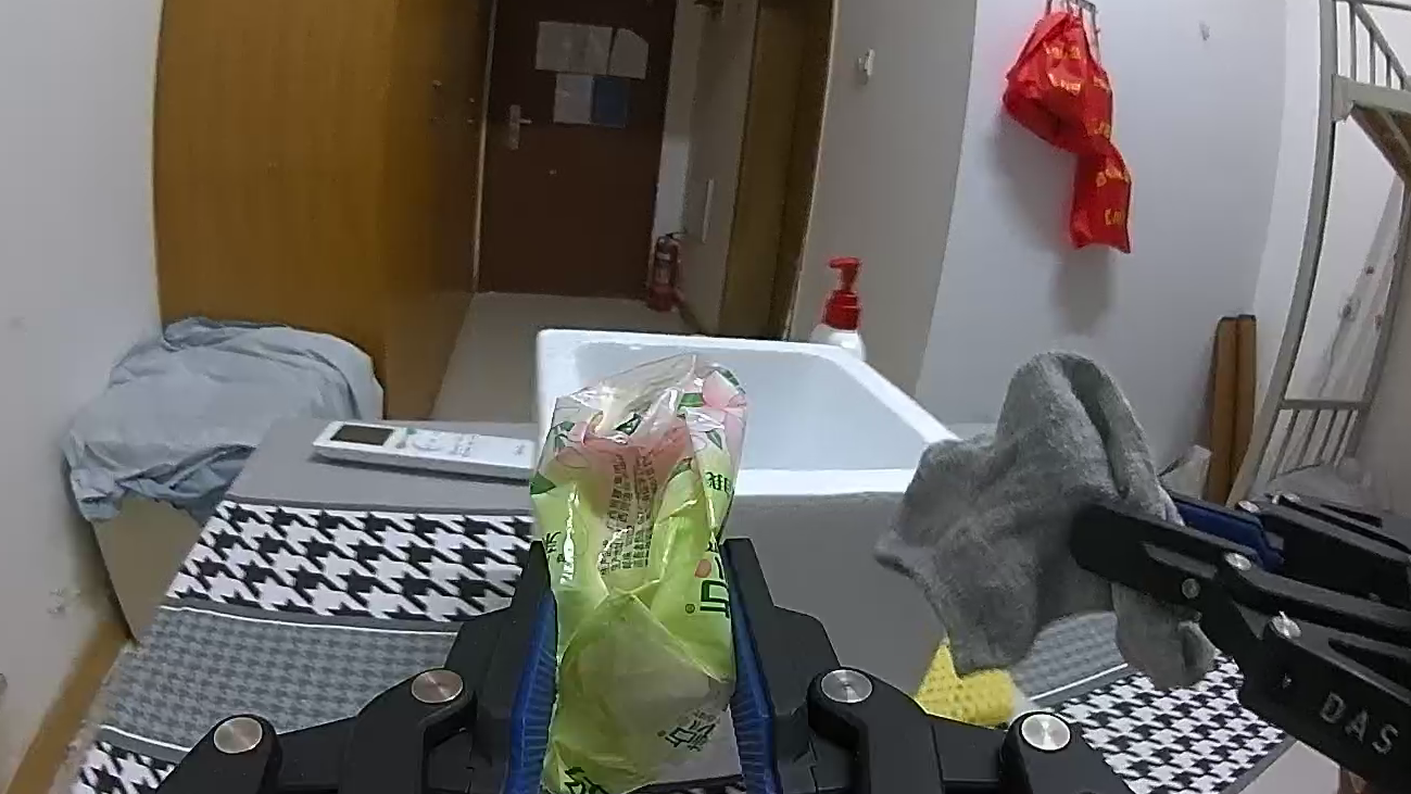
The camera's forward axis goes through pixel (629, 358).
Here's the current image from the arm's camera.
Can you work out the 3D position of the yellow sponge relative to the camera? Please use x right, y down, z forward and give the numbers in cm. -> (18.5, 16.7, 30.0)
x, y, z in cm of the green plastic tissue pack relative to the camera (x right, y down, z forward)? -> (0.1, 1.2, 12.2)
xyz of the white remote relative to the camera, in cm, axes x right, y down, z forward. -> (-19.9, 4.9, 52.1)
